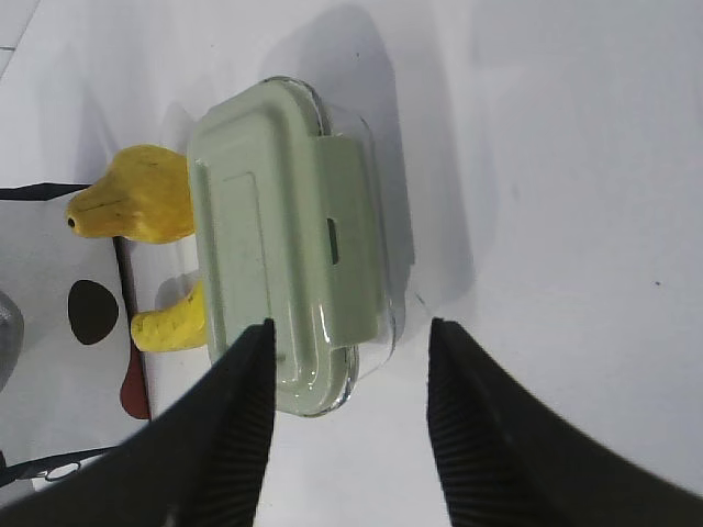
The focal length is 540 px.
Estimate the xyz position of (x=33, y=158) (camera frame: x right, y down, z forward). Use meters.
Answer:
(-0.408, -0.108, 0.691)

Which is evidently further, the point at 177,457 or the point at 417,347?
the point at 417,347

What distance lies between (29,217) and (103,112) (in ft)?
0.428

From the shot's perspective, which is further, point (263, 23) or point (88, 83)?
point (88, 83)

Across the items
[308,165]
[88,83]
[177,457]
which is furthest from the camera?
[88,83]

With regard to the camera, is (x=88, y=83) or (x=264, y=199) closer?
(x=264, y=199)

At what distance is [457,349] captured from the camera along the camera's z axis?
0.102m

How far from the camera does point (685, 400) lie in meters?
0.183

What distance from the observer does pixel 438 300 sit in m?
0.256

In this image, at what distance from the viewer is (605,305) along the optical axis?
7.87 inches

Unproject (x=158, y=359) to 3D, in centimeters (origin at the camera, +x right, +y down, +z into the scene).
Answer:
(-16.5, 9.8, 45.7)

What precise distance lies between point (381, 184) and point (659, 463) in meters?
0.168

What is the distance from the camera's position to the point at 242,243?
242mm

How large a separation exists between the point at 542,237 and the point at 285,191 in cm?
10.4

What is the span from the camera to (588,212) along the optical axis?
20.1cm

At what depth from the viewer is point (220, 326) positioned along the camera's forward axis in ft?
0.853

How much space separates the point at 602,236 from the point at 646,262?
1.7 cm

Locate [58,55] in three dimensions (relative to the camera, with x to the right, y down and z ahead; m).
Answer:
(-0.324, -0.206, 0.596)

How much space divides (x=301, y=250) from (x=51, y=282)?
31.0 cm

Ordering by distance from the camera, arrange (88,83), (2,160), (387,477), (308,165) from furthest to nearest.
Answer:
(2,160)
(88,83)
(387,477)
(308,165)

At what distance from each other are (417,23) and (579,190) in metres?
0.111

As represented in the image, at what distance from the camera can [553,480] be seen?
0.211ft

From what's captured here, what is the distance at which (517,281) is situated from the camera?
22.5 centimetres
